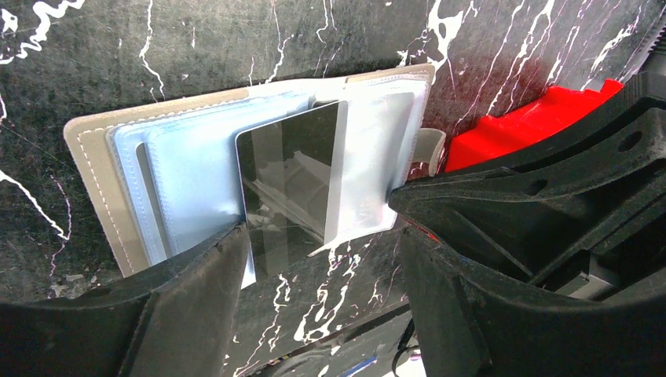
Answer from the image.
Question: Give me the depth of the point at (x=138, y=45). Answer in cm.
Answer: 10.0 cm

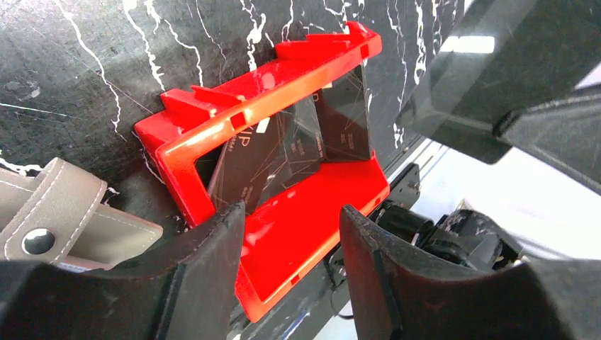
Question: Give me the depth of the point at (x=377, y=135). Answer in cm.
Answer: 35.5 cm

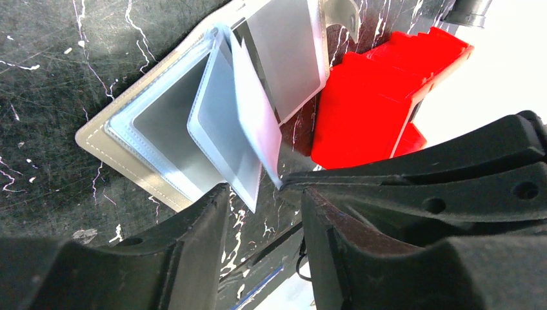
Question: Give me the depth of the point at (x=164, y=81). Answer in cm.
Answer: 12.8 cm

